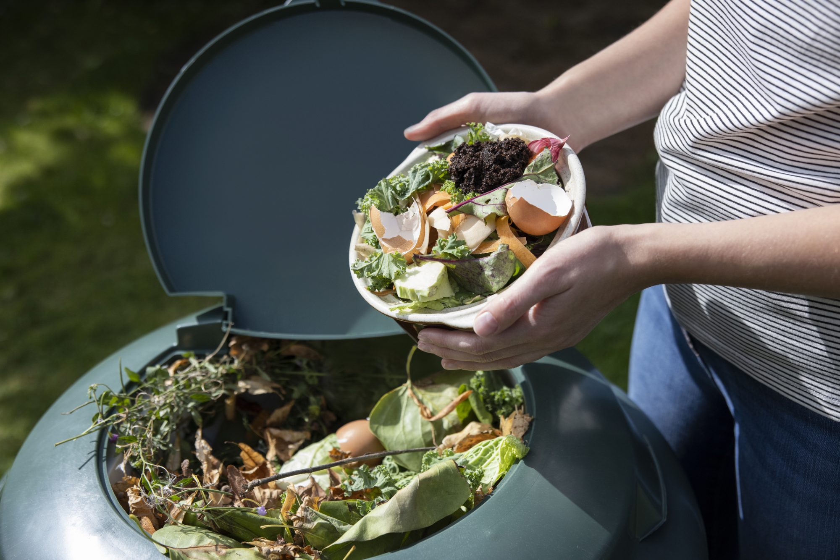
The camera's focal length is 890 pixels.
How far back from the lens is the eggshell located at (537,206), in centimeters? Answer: 65.1 centimeters
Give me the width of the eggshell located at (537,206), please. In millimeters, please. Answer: 49 millimeters
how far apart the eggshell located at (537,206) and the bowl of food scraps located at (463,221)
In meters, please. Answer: 0.062 meters
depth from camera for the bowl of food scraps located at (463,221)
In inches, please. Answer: 26.9 inches
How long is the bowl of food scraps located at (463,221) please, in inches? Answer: 7.7 inches
